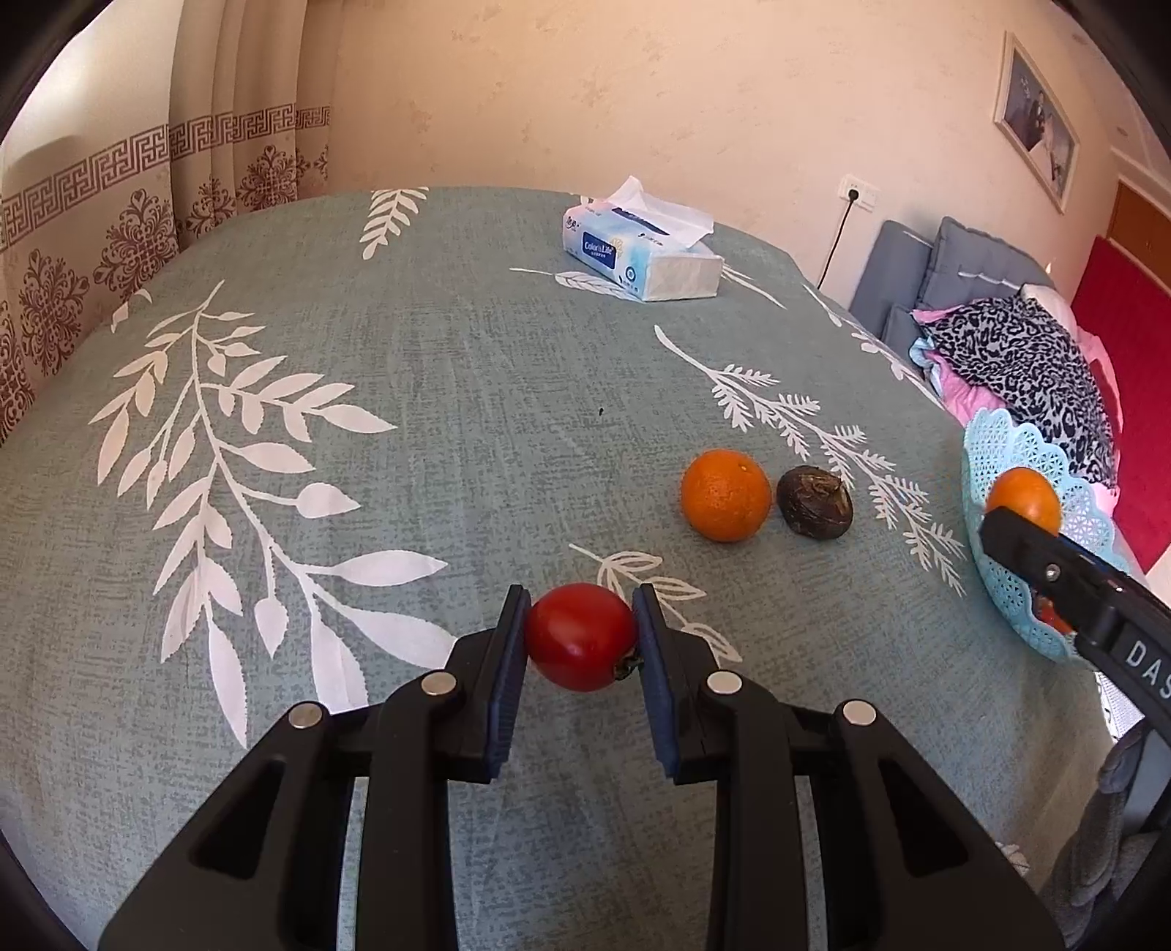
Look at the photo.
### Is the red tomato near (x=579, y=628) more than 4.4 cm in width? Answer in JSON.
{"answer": false}

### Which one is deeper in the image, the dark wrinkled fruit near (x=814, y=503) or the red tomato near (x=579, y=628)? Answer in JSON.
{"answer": "dark wrinkled fruit"}

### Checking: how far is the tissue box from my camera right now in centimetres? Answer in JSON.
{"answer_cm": 33.3}

